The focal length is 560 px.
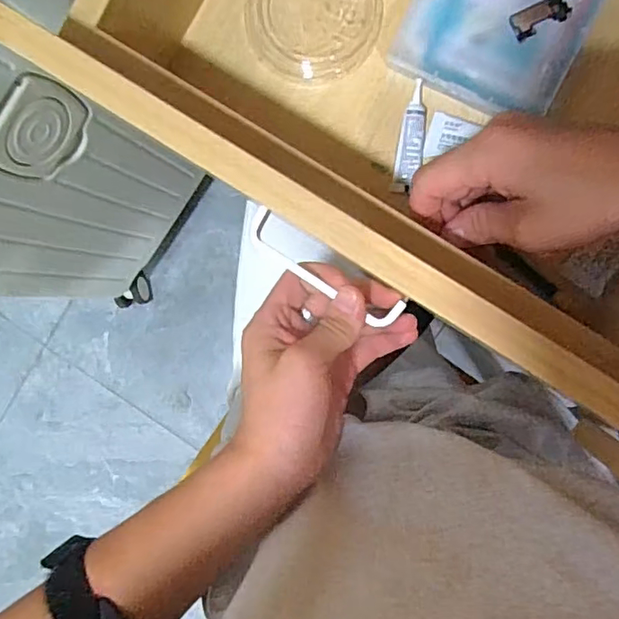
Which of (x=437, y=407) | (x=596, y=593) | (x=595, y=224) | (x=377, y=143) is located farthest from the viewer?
(x=437, y=407)

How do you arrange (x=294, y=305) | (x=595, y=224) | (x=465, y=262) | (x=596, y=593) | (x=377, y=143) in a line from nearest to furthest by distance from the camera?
(x=596, y=593), (x=595, y=224), (x=465, y=262), (x=294, y=305), (x=377, y=143)

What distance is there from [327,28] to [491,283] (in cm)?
20.7

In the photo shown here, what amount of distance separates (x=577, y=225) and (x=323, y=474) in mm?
195

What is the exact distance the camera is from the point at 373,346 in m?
0.345

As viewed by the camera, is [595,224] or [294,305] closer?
[595,224]

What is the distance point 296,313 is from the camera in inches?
13.05

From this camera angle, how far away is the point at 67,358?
1049mm

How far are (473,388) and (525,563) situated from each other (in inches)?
7.52

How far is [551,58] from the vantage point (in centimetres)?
34.2

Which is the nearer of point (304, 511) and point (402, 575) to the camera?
point (402, 575)

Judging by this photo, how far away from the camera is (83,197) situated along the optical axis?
0.674 metres

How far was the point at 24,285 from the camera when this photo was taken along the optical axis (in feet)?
2.256

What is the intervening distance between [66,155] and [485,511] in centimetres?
54.5

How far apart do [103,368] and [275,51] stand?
80.2 cm

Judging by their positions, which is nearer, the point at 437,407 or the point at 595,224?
the point at 595,224

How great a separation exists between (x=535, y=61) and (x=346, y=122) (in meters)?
0.122

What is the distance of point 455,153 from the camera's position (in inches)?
11.00

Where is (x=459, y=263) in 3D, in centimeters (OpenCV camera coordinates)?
(7.8, -2.4, 28.8)

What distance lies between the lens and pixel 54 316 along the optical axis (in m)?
1.045

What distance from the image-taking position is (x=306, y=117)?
375 mm

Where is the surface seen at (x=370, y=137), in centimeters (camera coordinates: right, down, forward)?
(4.1, -11.3, 36.9)

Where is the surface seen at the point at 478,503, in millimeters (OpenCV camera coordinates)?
(91, 104, 290)
